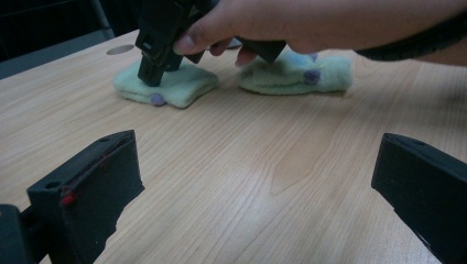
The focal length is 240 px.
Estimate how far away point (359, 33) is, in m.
0.164
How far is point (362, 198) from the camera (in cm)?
14.4
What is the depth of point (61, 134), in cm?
23.6
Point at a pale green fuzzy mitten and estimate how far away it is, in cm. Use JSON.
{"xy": [188, 83], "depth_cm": 25.6}
